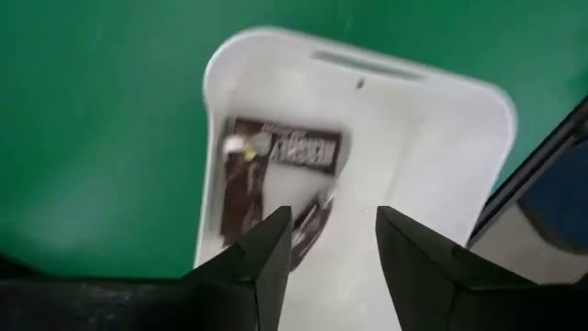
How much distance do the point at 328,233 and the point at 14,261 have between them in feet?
0.73

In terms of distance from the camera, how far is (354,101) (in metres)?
0.20

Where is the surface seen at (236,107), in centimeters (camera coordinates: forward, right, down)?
(18.5, -3.7, -3.8)

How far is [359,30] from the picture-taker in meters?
0.19

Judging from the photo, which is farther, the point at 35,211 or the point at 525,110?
the point at 525,110

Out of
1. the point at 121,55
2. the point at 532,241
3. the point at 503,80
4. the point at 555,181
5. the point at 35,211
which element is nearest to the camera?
the point at 121,55

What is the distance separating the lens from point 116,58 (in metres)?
0.17

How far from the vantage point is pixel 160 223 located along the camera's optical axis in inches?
8.40

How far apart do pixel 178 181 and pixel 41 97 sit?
0.09 m

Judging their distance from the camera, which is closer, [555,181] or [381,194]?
[381,194]

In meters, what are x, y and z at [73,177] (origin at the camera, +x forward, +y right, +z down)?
(0.193, -0.147, 0.006)

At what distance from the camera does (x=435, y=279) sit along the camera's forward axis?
0.06 metres

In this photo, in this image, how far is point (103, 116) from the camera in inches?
7.24

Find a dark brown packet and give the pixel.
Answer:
(243, 191)

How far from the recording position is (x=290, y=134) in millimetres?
180

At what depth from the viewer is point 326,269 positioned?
0.777 ft

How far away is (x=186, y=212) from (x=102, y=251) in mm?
67

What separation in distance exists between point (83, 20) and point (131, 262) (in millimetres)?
163
